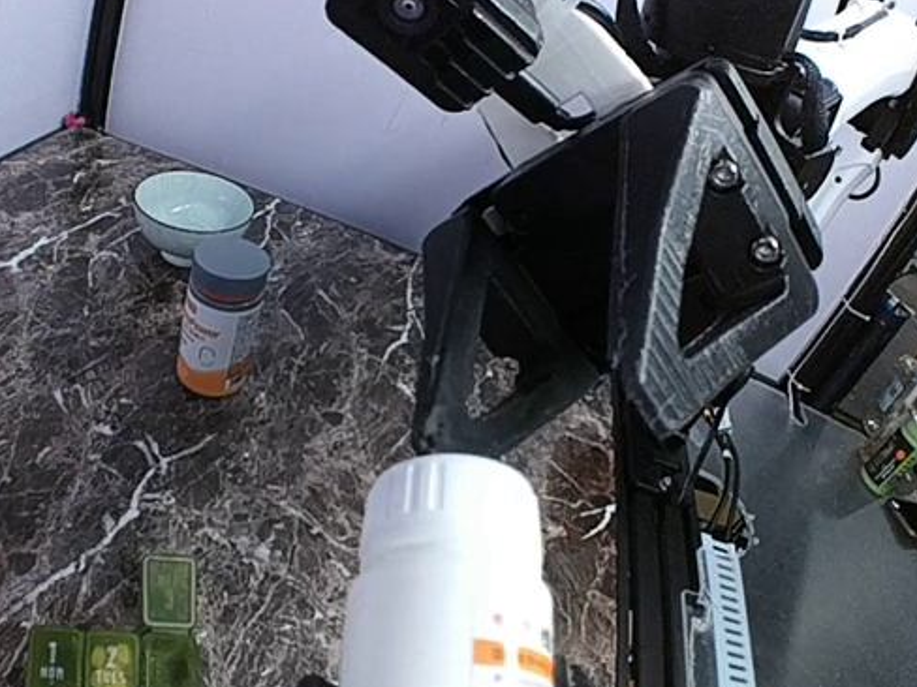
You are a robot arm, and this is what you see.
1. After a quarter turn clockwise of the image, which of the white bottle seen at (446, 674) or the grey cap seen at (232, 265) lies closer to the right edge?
the grey cap
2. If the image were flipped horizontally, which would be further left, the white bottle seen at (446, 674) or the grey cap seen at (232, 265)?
the white bottle
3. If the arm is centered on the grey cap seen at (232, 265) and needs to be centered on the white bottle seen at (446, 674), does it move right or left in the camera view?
right
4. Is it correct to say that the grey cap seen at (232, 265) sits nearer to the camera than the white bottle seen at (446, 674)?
no
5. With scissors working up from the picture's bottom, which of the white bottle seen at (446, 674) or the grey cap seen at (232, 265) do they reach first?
the white bottle
